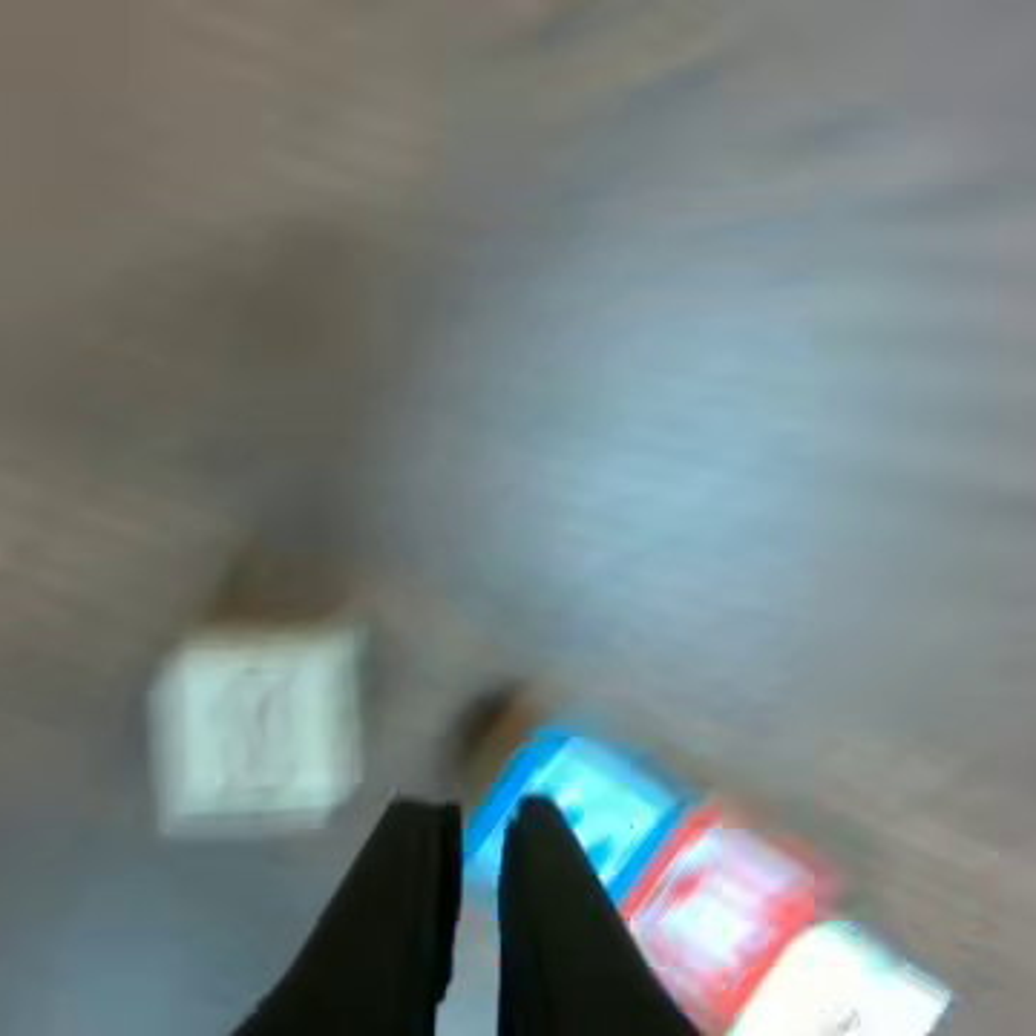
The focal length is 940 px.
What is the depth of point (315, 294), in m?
0.184
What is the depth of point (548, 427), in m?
0.187
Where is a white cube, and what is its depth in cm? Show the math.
Position in the image: (257, 729)
Endpoints: (148, 726), (361, 726)
Size in pixels = 361 - 148 = 213 px
Actual size: about 4.3 cm
Depth = focal length * actual size / size in pixels = 940 * 4.3 / 213 = 19.0 cm
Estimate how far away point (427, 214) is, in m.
0.184
